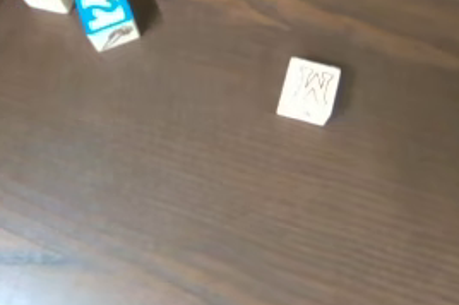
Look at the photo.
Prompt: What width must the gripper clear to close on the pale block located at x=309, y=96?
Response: 3.0 centimeters

